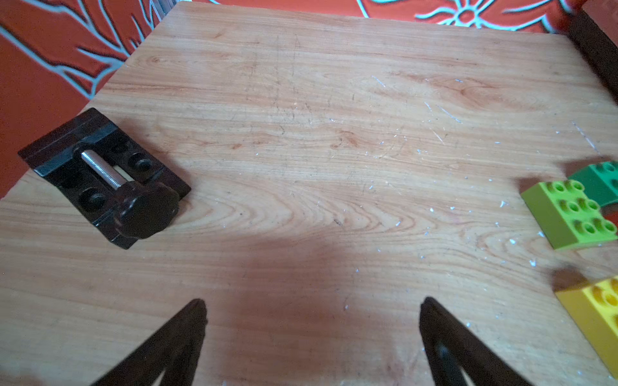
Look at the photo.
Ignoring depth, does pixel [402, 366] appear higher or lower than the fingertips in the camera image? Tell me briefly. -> Pixel [402, 366] is lower in the camera image.
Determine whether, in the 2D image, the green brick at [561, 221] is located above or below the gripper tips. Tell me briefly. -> In the 2D image, the green brick at [561, 221] is above the gripper tips.
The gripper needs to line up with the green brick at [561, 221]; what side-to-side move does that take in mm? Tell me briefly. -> 188 mm right, more or less.
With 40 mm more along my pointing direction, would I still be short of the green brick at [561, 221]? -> yep
